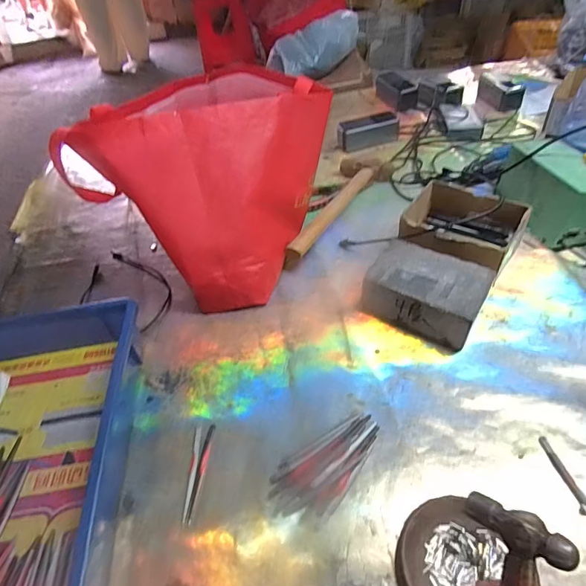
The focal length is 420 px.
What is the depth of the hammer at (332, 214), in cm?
76.1
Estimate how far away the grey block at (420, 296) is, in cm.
57.7
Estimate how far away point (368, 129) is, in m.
0.91
